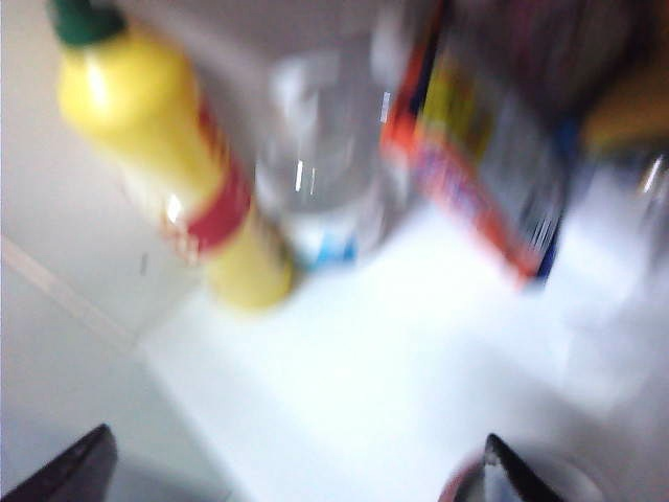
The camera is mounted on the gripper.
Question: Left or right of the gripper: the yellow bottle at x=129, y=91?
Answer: Left.

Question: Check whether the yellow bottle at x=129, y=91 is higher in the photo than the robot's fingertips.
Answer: Yes.

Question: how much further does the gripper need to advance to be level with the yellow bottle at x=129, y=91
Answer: 15.0 centimetres.

